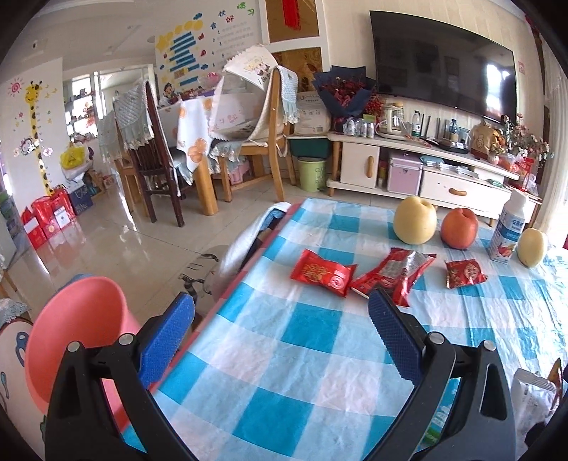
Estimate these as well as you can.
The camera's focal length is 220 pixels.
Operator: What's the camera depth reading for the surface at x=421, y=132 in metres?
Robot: 1.25
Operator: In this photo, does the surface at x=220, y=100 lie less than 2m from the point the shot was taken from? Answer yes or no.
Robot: Yes.
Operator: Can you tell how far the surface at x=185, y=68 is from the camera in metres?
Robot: 1.68
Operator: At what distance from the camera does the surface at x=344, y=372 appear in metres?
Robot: 0.17
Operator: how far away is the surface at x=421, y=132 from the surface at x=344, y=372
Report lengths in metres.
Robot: 1.71
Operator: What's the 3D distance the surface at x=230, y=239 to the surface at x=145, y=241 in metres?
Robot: 0.63
